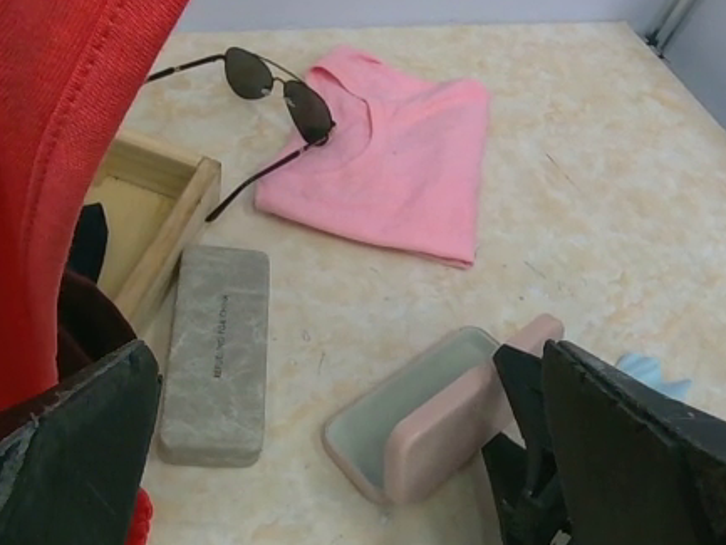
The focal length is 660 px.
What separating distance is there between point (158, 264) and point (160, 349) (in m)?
0.06

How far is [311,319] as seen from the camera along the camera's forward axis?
0.52 m

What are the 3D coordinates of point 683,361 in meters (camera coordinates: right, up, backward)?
(0.278, -0.077, -0.573)

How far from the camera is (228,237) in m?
0.54

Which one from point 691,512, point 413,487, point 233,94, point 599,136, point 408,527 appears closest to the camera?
point 691,512

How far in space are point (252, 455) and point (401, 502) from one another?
0.10m

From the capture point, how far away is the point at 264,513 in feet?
1.38

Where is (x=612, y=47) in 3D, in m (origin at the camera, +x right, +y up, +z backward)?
(0.330, 0.297, -0.871)

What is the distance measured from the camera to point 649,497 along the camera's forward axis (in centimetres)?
9.6

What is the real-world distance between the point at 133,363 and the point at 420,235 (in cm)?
44.9

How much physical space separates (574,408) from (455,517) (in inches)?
13.68

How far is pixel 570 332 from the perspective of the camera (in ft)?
1.85

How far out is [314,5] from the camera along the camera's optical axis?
28.98 inches

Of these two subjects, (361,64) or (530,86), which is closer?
(361,64)

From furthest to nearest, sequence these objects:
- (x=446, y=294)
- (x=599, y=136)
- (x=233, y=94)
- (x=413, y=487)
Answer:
(x=599, y=136) → (x=233, y=94) → (x=446, y=294) → (x=413, y=487)

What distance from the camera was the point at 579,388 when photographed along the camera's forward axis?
0.13 m

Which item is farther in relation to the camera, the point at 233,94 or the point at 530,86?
the point at 530,86

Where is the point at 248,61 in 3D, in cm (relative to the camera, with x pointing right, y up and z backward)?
(-10.8, 19.9, -61.5)

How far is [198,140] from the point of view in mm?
605

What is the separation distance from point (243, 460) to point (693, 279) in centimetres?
46.7

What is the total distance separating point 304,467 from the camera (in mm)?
444

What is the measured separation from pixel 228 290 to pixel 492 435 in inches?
8.26

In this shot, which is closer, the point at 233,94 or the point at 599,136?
the point at 233,94
